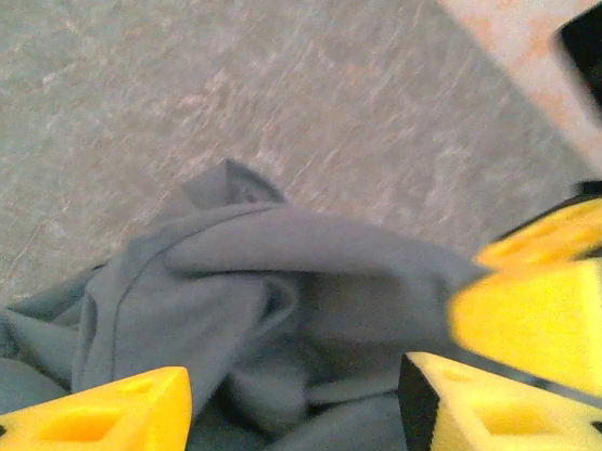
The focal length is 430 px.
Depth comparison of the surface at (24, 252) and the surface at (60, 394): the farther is the surface at (24, 252).
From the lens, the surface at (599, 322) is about 10.3 centimeters away.
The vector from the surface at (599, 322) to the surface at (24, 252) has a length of 31.4 centimeters.
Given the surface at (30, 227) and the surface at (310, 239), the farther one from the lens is the surface at (30, 227).
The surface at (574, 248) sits 11.6 centimeters from the camera.
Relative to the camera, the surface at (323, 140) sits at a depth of 40.1 centimeters.
